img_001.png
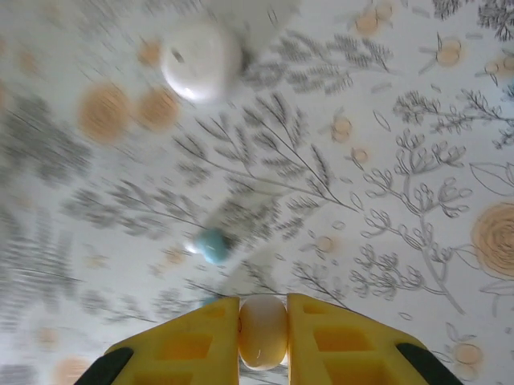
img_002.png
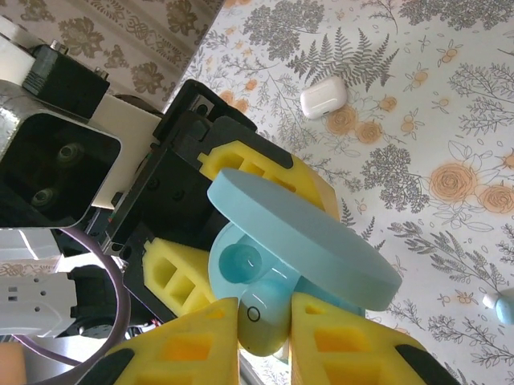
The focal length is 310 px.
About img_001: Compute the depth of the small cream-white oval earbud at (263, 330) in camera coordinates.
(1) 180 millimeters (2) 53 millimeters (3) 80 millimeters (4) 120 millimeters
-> 3
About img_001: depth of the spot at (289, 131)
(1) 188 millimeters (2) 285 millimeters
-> 1
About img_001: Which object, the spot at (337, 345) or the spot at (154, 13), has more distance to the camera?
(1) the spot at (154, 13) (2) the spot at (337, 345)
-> 1
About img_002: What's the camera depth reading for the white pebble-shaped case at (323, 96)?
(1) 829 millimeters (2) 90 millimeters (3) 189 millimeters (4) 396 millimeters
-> 4
